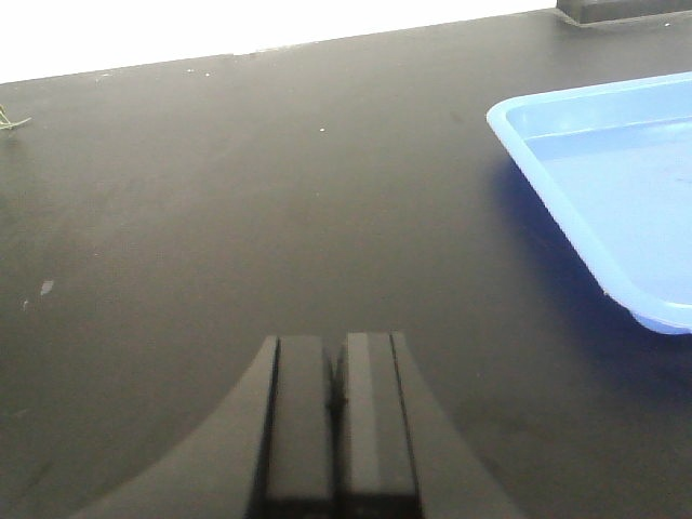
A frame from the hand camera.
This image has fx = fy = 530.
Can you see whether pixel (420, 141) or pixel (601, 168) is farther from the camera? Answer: pixel (420, 141)
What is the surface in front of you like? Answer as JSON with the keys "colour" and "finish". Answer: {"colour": "black", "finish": "smooth, slightly shiny"}
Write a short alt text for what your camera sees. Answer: Gripper over a dark surface beside a light blue tray
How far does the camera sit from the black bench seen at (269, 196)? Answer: 42.5 cm
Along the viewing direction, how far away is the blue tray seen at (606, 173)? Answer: 38.2 cm
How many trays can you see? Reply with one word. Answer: One
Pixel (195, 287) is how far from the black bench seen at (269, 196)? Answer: 11.1 cm
